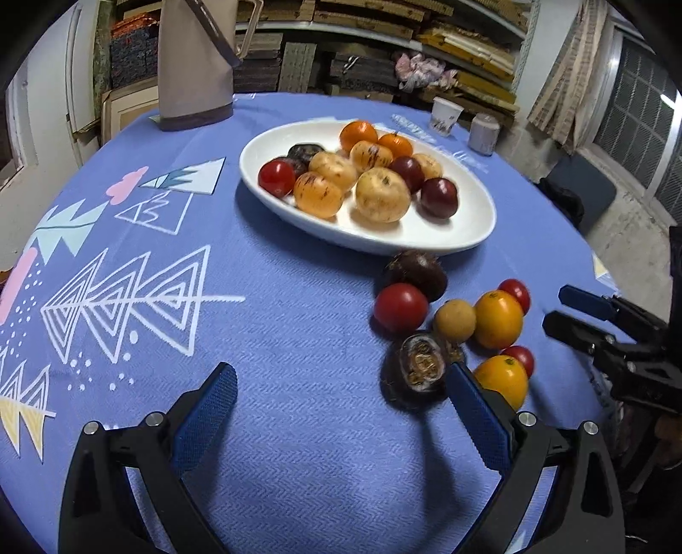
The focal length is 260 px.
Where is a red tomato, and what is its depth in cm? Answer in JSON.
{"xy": [401, 306], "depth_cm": 14.1}
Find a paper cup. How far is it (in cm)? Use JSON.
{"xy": [446, 112], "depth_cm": 46.2}
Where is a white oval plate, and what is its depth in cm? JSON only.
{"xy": [472, 223], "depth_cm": 22.5}
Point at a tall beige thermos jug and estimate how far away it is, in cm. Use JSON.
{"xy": [188, 95], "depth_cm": 30.3}
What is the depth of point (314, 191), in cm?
17.4
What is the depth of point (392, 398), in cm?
13.1
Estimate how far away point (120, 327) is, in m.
0.12
